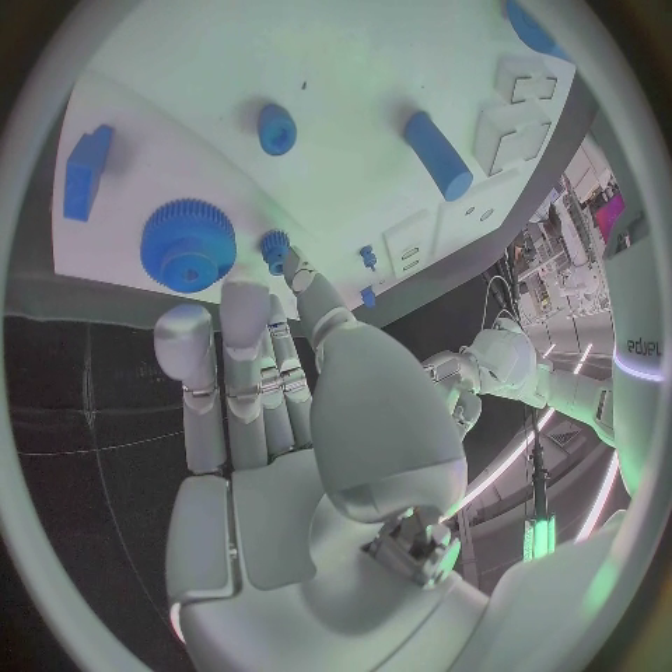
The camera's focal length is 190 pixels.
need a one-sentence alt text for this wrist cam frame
A grey robot hand reaches toward blue parts on a white board.
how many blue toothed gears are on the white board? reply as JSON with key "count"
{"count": 2}
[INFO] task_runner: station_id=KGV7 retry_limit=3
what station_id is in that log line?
KGV7
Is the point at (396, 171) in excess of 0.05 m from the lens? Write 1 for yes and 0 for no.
1
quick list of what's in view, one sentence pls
There's a robot hand, a white board with blue gears, pegs and a block, another robot hand and arm, and some strip lights.
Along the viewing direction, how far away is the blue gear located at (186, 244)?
0.077 m
